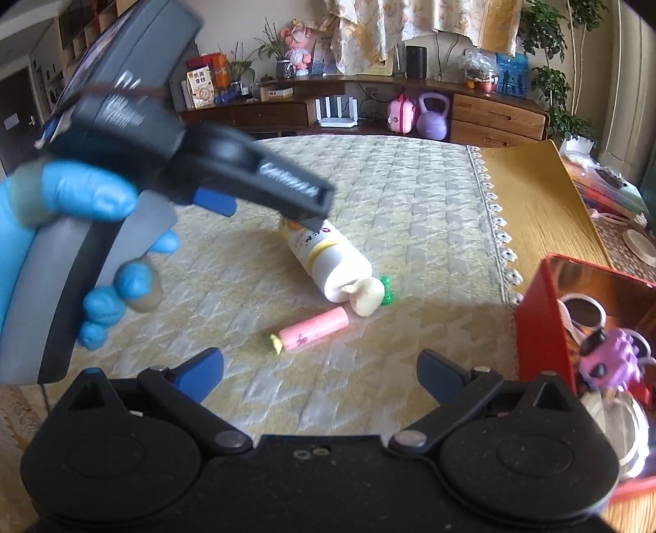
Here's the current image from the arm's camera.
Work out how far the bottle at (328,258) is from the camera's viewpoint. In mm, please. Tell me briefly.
From the lens, the bottle at (328,258) is about 237 millimeters away.

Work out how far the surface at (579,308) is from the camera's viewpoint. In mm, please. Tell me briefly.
From the lens, the surface at (579,308) is about 183 millimeters away.

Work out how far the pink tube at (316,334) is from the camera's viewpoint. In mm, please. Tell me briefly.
From the lens, the pink tube at (316,334) is about 227 millimeters away.

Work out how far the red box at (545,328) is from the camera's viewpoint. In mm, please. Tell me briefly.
From the lens, the red box at (545,328) is about 162 millimeters away.

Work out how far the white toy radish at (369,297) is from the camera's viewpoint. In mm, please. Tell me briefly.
From the lens, the white toy radish at (369,297) is about 230 millimeters away.

